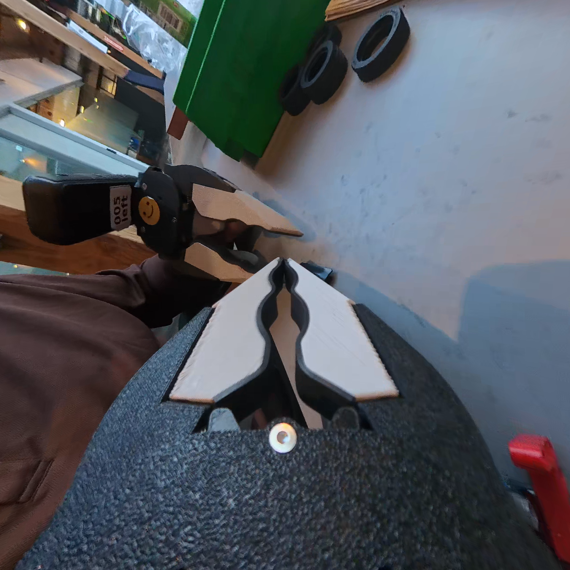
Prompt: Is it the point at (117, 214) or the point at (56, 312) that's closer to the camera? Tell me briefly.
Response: It looks like the point at (117, 214) is nearer.

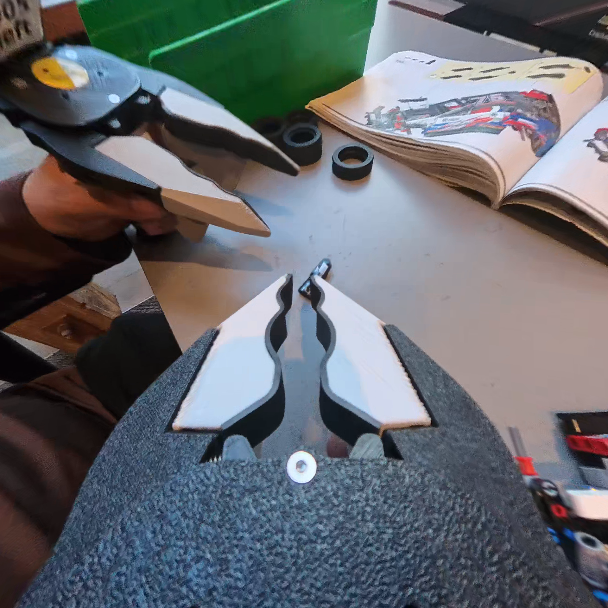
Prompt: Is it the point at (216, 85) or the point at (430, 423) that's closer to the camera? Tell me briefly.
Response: It looks like the point at (430, 423) is nearer.

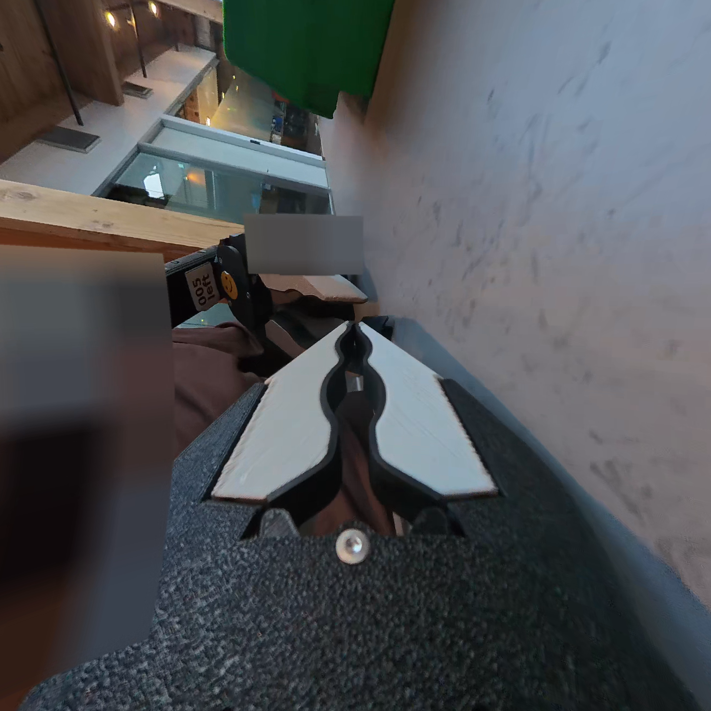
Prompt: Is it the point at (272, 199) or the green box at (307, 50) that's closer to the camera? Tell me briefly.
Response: It looks like the green box at (307, 50) is nearer.

